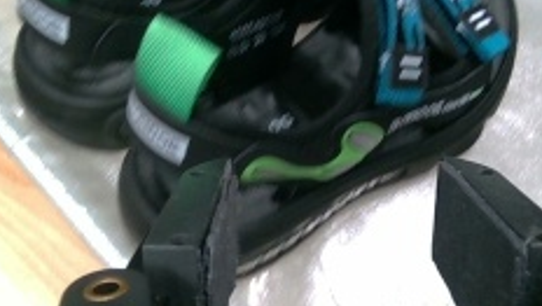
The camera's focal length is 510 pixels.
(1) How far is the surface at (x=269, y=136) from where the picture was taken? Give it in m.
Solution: around 0.159 m
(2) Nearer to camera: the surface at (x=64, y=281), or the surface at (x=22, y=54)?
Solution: the surface at (x=22, y=54)
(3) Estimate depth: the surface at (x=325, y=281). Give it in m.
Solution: around 0.196 m
